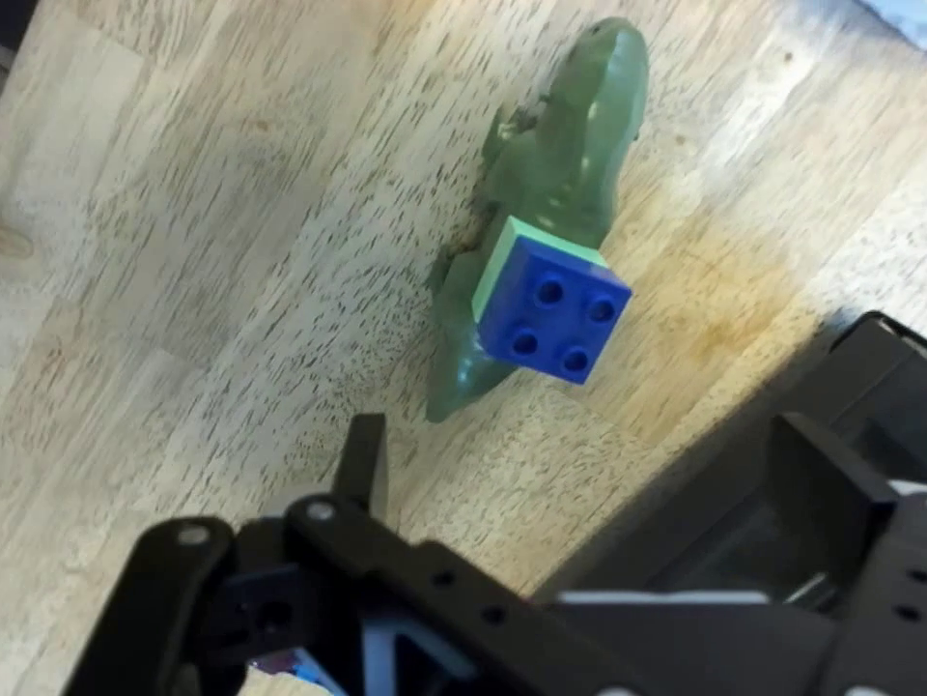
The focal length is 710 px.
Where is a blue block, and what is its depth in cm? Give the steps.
Position in the image: (560, 298)
Edges: (528, 367), (577, 257)
Apparent span = √((577 − 528)² + (367 − 257)²) = 120 px
Actual span ≈ 3.4 cm
Depth = focal length × actual span / apparent span = 710 × 3.4 / 120 = 20.1 cm
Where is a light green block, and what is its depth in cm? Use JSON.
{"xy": [517, 228], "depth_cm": 21.5}
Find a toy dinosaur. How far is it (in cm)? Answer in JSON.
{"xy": [551, 160], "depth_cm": 22.4}
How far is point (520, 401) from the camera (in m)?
0.320
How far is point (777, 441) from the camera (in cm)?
15.5
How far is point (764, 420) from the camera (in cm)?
30.1
